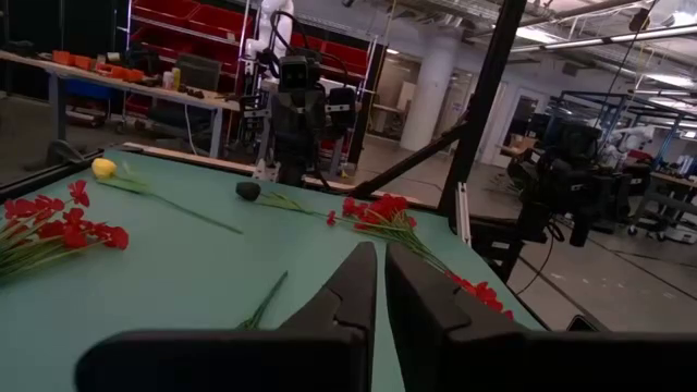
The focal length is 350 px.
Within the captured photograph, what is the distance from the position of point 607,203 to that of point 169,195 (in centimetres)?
83.8

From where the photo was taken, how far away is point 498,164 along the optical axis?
500.0 cm

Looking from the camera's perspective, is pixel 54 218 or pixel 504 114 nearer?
pixel 54 218

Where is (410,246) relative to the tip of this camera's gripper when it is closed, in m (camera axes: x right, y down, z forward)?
(0.094, 0.065, 0.513)

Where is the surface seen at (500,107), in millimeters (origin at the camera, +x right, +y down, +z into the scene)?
(2056, -1261, 4821)

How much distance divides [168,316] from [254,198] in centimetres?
33.5

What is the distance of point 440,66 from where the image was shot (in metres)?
4.989

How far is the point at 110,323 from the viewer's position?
313 millimetres

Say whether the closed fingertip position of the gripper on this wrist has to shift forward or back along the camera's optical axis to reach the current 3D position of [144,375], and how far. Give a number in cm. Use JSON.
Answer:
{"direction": "back", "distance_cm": 7.4}

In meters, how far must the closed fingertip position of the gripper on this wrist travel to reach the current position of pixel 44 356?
0.310

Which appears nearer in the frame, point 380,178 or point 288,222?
point 288,222

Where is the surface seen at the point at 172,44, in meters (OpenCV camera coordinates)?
(-1.828, -1.592, 3.589)

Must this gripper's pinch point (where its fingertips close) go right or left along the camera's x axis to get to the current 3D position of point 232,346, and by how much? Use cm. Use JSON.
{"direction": "left", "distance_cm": 2.2}

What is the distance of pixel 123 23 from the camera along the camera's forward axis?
3572 millimetres

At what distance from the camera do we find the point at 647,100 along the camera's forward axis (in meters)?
4.514

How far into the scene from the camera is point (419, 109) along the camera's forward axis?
201.80 inches

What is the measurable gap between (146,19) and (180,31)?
37.5 centimetres

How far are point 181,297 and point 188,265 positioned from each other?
0.214 ft

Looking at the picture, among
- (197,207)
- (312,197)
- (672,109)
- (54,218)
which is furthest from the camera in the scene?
(672,109)

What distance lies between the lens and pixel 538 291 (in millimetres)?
2542

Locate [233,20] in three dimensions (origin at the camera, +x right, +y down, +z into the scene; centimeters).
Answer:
(-117.6, -179.8, 351.7)

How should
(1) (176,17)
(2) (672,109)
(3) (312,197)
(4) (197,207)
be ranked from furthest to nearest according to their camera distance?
(2) (672,109)
(1) (176,17)
(3) (312,197)
(4) (197,207)

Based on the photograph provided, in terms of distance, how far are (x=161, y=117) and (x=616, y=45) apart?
555.1 cm

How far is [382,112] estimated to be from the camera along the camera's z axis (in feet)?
16.999

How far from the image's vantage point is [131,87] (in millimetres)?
2437

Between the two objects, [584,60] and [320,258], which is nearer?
[320,258]

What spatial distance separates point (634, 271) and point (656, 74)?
9.207ft
